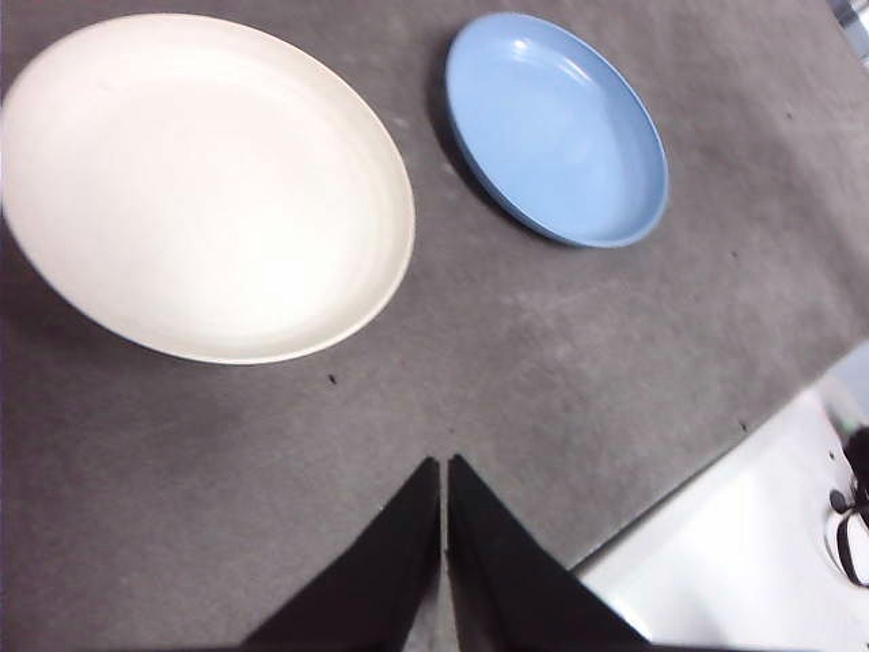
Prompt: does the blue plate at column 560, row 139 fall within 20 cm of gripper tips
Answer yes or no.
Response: No

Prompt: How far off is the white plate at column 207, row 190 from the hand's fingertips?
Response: Roughly 26.6 cm

